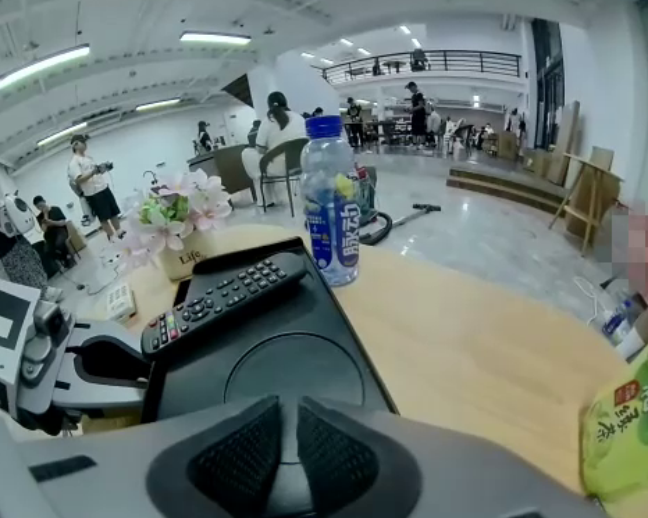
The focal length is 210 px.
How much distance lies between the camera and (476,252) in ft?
4.086

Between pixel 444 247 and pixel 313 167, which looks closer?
pixel 313 167

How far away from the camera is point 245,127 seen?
556.9cm

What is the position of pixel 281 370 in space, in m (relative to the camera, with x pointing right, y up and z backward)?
(-0.025, -0.068, -0.115)

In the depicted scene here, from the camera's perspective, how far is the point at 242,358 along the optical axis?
0.121 meters

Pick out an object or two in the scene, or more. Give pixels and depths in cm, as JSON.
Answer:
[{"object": "remote", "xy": [224, 297], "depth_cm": 15.2}]

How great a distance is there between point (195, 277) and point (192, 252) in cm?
16.3

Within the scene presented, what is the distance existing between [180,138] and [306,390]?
7045mm

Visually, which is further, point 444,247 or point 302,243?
point 444,247

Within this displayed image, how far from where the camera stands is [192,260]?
1.123 feet

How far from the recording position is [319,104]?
15.749 feet

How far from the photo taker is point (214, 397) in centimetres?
10.5

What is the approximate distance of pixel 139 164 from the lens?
421.4 cm

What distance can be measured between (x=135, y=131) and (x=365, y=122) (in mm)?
5872

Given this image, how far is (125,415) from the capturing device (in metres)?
0.091

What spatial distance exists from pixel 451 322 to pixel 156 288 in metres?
0.487

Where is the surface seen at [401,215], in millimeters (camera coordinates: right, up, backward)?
(655, 371, -1794)

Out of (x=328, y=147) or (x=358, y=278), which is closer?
(x=328, y=147)
